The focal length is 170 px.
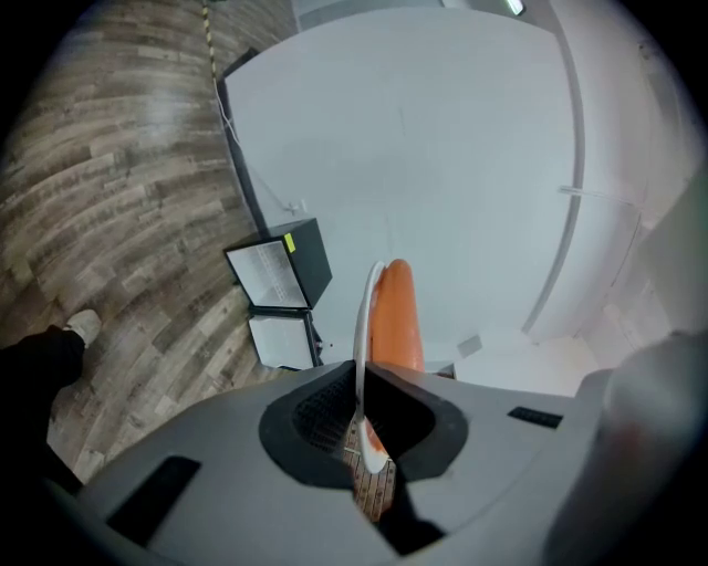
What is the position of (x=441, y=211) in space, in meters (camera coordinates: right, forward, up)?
(0.462, 0.789, 0.371)

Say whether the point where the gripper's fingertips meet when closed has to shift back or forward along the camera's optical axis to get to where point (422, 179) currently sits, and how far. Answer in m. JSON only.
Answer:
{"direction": "forward", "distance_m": 0.612}

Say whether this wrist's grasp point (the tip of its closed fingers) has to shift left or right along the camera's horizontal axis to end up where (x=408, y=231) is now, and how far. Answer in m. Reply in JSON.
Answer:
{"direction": "right", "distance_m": 0.295}

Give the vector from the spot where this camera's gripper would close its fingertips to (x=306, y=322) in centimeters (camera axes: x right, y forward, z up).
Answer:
(-25.5, 72.6, -15.8)

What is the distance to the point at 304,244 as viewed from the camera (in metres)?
0.819

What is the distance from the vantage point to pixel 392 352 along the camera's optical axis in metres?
0.113

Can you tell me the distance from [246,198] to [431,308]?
1534 millimetres

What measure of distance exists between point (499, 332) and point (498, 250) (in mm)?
838

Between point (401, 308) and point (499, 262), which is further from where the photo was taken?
point (499, 262)

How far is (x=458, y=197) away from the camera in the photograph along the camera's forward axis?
0.726m

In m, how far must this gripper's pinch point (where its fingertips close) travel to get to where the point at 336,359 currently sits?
1.638

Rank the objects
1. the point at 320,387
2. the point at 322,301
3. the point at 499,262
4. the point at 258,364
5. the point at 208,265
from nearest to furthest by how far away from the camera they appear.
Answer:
the point at 320,387 < the point at 208,265 < the point at 499,262 < the point at 258,364 < the point at 322,301

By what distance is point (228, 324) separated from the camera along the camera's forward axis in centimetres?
82.7

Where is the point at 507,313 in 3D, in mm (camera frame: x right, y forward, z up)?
(1224, 1054, -256)

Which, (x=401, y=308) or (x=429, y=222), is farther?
(x=429, y=222)

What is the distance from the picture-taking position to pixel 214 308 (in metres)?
0.749

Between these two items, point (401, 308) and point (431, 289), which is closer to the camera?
point (401, 308)

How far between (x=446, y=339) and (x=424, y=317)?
0.380 metres

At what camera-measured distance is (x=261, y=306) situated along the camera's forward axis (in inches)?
37.89

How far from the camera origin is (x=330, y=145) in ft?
2.309

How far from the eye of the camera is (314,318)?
1495 mm

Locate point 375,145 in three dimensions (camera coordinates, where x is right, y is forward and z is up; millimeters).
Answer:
(101, 671, 659)

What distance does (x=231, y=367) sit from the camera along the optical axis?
800mm

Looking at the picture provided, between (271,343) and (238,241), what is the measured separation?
25.55 inches

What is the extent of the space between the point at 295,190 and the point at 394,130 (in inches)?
24.15

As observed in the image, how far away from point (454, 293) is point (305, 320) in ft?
3.198

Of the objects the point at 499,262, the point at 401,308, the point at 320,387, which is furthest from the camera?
the point at 499,262
